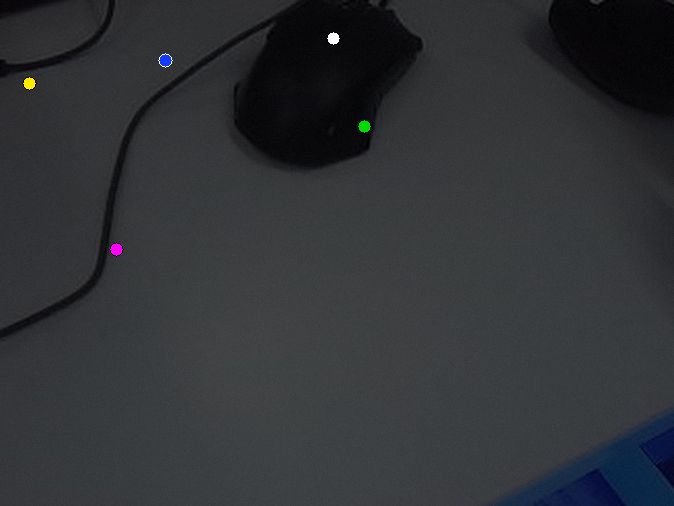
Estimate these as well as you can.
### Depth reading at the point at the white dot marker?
~43.8 centimetres

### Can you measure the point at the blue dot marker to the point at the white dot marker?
~8.3 centimetres

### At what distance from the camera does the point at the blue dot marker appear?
~46.1 centimetres

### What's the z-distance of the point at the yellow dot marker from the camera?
~43.6 centimetres

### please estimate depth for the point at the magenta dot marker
~38.3 centimetres

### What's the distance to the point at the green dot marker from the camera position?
~43.5 centimetres

